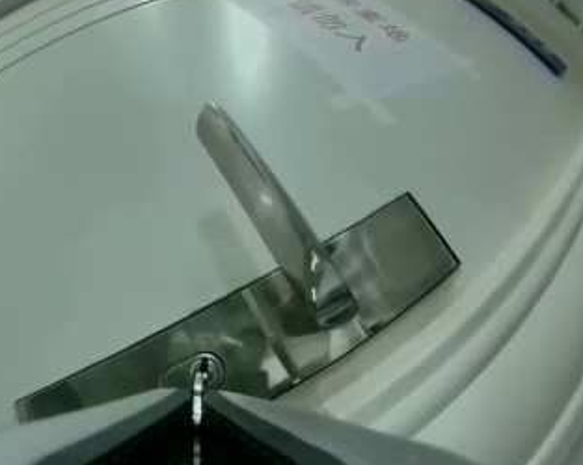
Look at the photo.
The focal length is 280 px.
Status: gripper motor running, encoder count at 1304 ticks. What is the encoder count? 1304 ticks
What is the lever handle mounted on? A shiny metal plate
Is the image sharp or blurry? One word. Blurry
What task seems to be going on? Using a key in a door lock
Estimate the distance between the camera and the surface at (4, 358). The z-distance from the camera to the surface at (4, 358) is 12.0 cm.
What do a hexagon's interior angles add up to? The interior angles of a hexagon add up to 720 degrees.
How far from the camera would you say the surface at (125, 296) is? The surface at (125, 296) is at a depth of 16.0 cm.
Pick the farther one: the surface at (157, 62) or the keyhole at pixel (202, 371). Between the surface at (157, 62) and the keyhole at pixel (202, 371), the object deeper in the scene is the surface at (157, 62).
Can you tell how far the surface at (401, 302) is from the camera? The surface at (401, 302) has a depth from the camera of 19.1 cm.
